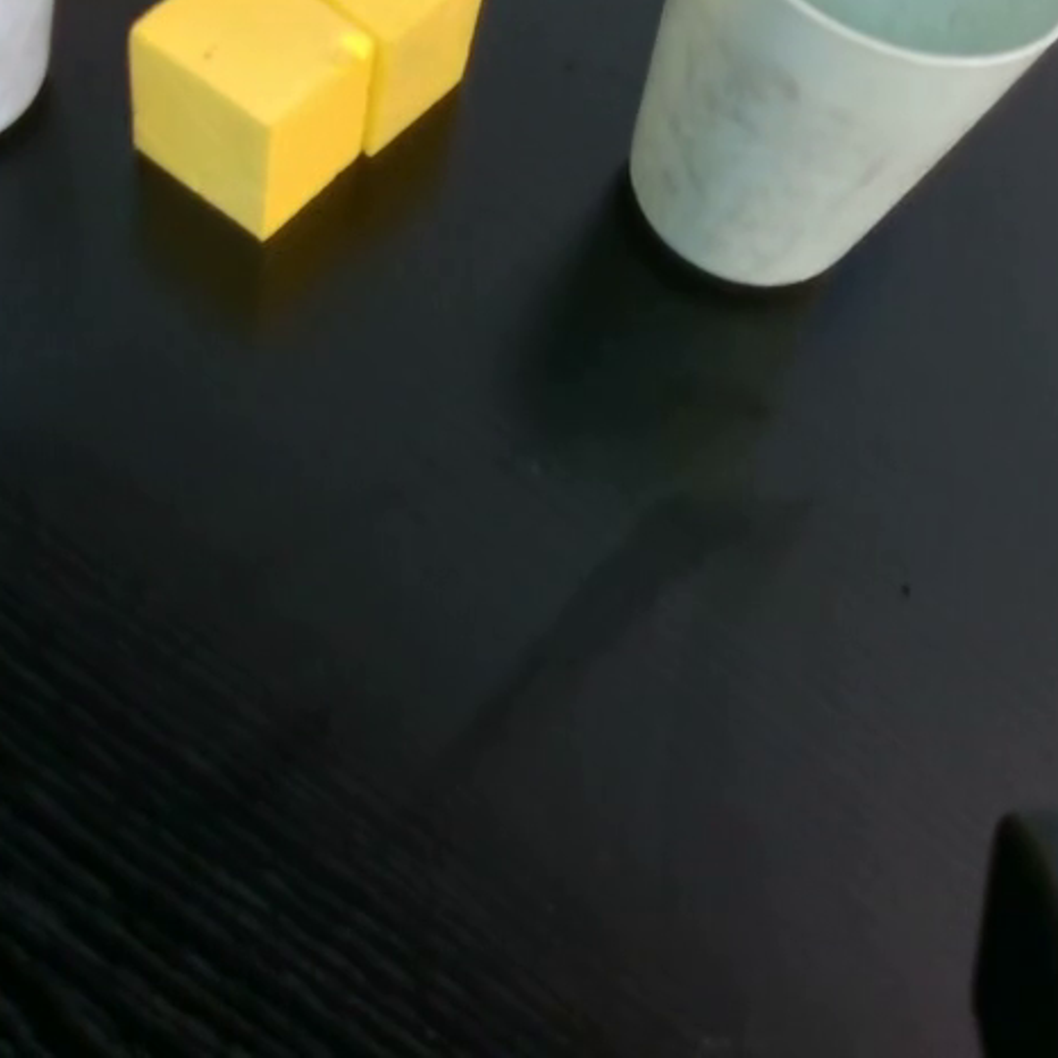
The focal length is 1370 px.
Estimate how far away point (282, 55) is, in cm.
28.8
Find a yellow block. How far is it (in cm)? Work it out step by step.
Pixel: (246, 71)
Opposite edges: (147, 12), (349, 164)
Apparent span = sqrt((349 - 147)^2 + (164 - 12)^2) = 253 px
Physical span: about 5.7 cm
Distance from the camera = focal length * physical span / apparent span = 1370 * 5.7 / 253 = 30.9 cm
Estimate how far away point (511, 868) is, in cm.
26.7
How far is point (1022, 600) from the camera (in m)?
0.326
